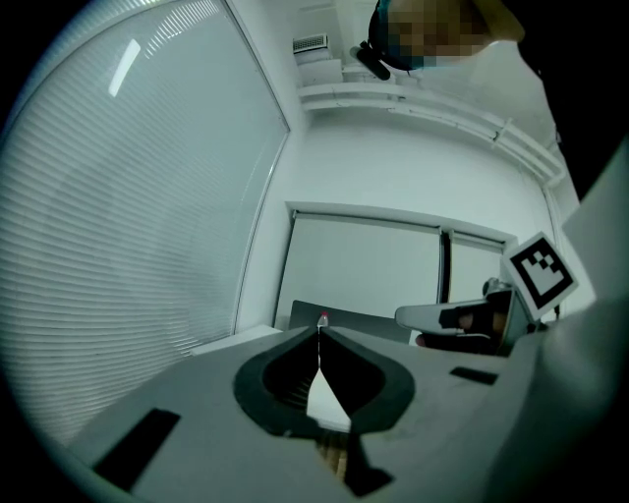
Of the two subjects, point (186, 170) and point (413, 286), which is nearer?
point (186, 170)

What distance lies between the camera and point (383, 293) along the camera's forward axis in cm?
101.4

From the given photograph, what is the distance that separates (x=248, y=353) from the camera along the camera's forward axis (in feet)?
0.227

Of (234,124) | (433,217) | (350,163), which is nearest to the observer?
(234,124)

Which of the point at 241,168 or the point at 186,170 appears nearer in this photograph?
the point at 186,170

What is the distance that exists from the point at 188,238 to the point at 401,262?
1305 millimetres

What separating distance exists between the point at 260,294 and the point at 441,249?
151.2 centimetres

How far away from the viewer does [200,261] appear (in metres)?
0.585

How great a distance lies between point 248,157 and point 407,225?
1.237 m

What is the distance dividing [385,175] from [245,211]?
1.098m

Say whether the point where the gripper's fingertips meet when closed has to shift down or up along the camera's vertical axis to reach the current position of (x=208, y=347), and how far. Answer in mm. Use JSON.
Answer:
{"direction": "down", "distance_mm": 400}

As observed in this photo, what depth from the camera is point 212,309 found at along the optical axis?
665 mm

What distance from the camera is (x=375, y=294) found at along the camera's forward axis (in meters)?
1.027

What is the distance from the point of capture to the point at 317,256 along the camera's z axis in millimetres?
1191

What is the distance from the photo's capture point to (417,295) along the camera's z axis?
949 mm

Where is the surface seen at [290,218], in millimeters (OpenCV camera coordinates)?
(-231, -309, 1341)

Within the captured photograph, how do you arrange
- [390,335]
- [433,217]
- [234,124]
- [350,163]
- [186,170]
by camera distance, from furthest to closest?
[350,163]
[433,217]
[390,335]
[234,124]
[186,170]

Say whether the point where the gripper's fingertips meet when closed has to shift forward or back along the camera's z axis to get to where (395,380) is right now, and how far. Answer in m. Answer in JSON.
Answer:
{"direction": "back", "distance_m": 0.065}

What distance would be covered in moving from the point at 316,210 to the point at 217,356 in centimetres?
128.0

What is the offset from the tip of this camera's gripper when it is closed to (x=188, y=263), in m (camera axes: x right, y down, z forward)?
(-0.555, -0.002, 0.411)

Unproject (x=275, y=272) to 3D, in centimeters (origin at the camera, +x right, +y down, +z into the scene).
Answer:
(-33.5, 17.6, 121.7)

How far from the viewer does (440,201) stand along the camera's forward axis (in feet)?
3.013

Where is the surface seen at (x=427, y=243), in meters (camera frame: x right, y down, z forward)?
(0.883, -0.069, 1.007)

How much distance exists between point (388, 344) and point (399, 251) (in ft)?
3.755

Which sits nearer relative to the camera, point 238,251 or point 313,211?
point 238,251

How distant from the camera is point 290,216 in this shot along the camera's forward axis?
52.64 inches

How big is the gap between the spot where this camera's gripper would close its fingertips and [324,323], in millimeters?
847
